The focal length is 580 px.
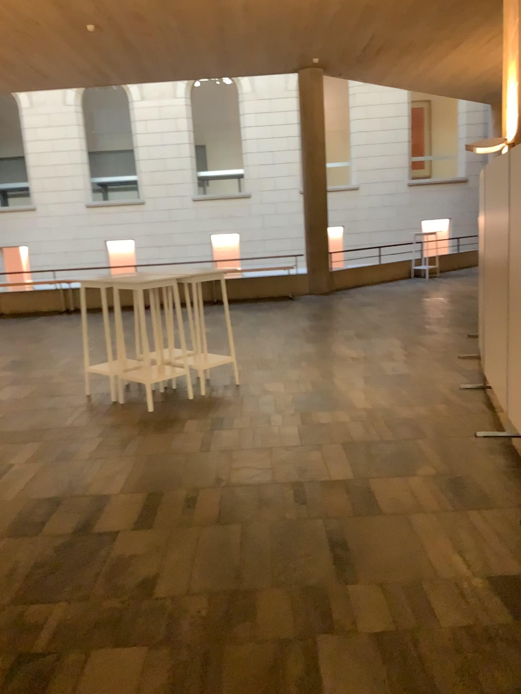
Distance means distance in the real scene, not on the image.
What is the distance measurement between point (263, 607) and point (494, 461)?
193 centimetres

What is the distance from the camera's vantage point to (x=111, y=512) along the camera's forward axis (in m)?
3.26

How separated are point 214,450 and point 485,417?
6.69 feet

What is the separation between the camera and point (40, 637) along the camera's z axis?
7.48ft

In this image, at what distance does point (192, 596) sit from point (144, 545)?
0.52 m

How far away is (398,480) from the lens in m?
3.46

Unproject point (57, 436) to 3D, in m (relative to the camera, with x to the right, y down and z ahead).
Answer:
(-1.59, 0.76, 4.55)

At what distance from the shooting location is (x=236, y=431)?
446cm

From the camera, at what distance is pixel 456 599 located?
235cm

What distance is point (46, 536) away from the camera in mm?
3043

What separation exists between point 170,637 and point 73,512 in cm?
129

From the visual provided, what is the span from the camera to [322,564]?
265cm

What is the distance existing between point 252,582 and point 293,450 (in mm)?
1535

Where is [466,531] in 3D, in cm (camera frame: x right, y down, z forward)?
(102, 94, 285)

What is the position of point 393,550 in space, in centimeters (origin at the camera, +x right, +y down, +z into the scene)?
(63, 99, 272)

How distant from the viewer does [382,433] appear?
4.21 m

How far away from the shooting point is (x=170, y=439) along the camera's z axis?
4.36 metres
